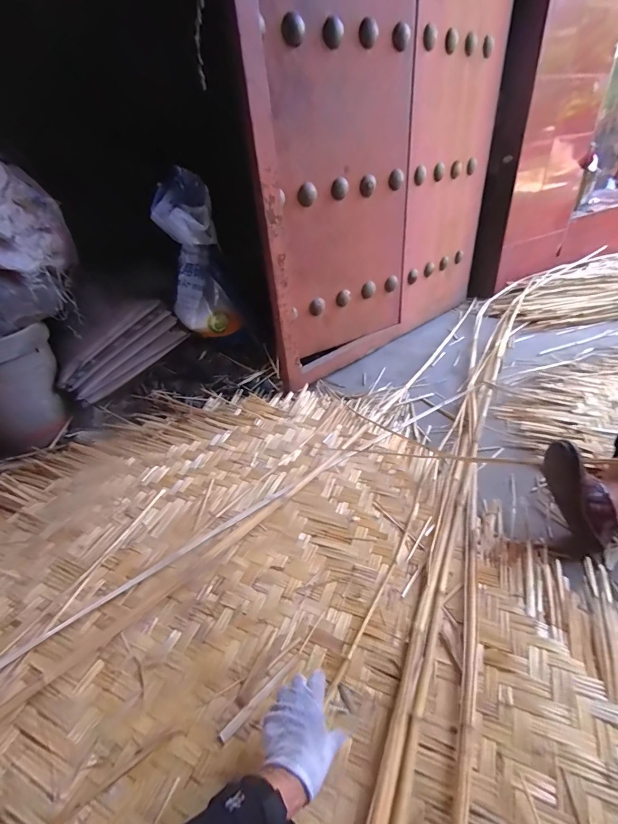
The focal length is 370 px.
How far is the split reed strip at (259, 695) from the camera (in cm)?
57.4
